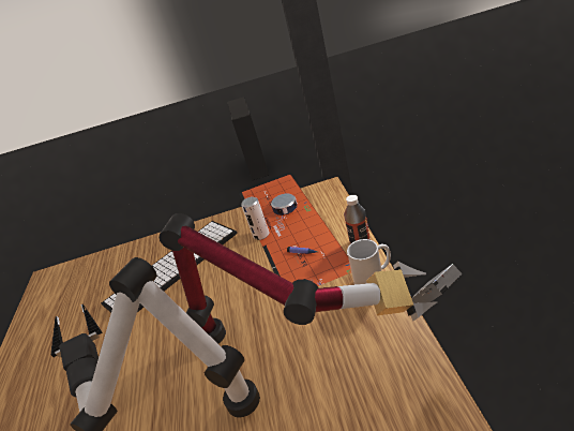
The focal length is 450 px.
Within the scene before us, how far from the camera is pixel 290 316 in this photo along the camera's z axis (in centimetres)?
75.5

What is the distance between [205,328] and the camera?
1.084 metres

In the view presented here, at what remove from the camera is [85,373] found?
2.958ft

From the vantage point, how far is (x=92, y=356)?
0.945 meters

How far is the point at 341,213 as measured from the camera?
142.3 cm

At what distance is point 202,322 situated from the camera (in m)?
1.054

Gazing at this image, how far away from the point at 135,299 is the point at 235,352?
0.716ft

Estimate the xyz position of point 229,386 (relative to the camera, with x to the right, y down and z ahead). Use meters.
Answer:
(-0.113, 0.339, 0.888)

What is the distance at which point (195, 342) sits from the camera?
84.3 centimetres

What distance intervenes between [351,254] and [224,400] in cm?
45.1

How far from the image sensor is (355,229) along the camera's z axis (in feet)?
4.000

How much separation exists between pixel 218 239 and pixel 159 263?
0.651ft

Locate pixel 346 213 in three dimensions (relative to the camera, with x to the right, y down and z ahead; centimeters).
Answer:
(16.2, -0.3, 121.0)

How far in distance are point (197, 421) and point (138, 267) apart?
0.375m

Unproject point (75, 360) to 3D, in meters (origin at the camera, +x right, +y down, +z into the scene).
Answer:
(-0.430, 0.296, 0.929)

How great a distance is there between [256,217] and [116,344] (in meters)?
0.627

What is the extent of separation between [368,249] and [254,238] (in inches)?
16.86

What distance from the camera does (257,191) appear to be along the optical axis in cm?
166.5
